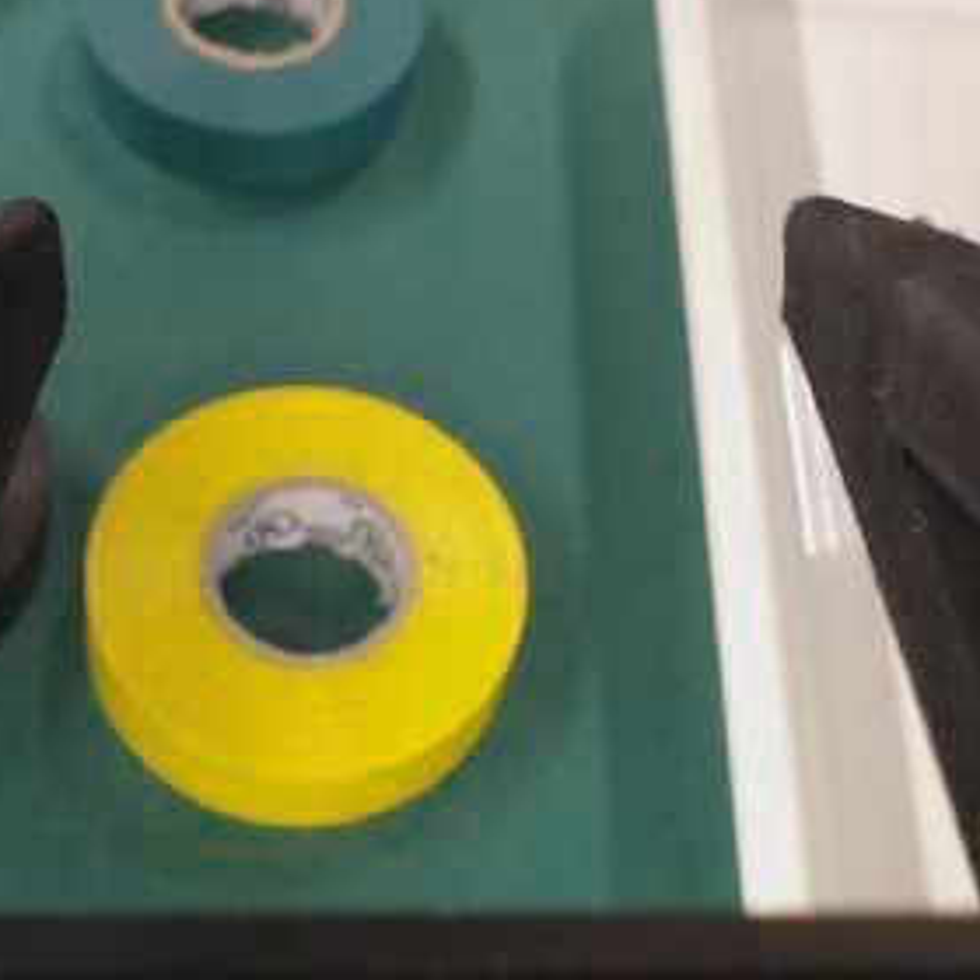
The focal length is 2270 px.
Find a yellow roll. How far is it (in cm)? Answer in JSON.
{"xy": [274, 736], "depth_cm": 36.0}
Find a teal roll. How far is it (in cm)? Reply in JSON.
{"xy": [250, 15], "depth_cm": 47.9}
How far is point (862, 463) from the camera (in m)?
0.147
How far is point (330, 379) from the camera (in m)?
0.426
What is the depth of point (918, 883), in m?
0.376
